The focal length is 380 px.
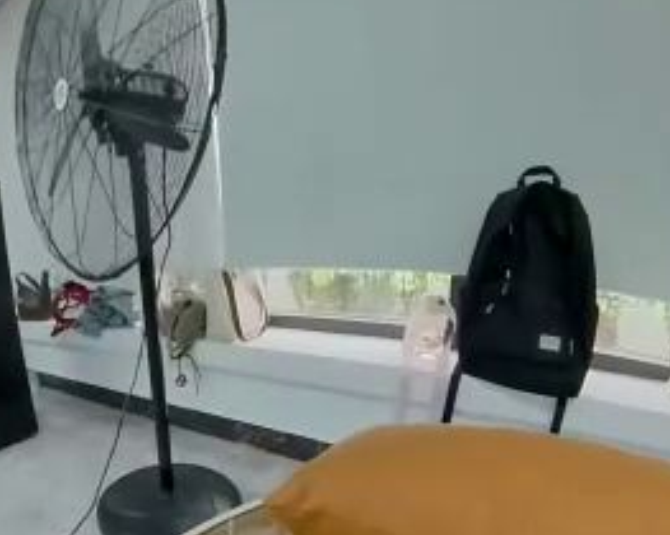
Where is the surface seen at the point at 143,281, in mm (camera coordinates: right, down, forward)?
(-405, 16, 778)

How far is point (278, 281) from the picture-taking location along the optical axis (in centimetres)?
152.6

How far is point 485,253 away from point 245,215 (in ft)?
2.451

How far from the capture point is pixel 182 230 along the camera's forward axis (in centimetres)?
140.0

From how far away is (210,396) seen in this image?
1220 millimetres

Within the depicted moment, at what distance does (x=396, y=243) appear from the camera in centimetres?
121.0

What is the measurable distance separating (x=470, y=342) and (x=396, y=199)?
1.468 ft

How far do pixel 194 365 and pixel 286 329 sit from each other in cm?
35.3

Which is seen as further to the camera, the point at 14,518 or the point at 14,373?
the point at 14,373

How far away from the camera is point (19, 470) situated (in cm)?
81.5

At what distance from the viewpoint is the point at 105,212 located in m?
0.793

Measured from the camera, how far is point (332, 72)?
123.6cm

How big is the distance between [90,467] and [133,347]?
0.517 metres

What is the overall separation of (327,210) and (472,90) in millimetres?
530

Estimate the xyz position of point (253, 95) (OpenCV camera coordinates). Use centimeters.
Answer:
(-23.7, -58.4, 130.9)

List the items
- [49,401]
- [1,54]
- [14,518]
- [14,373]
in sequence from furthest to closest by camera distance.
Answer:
[1,54]
[49,401]
[14,373]
[14,518]

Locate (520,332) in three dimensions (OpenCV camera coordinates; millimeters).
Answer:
(439, 130, 943)

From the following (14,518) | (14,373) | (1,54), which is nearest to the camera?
(14,518)

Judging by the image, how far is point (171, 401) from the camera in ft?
4.172

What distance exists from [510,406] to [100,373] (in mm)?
1509

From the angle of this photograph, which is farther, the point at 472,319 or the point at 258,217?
the point at 258,217

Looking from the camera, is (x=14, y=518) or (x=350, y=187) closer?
(x=14, y=518)

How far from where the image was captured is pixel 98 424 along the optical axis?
122.0 cm
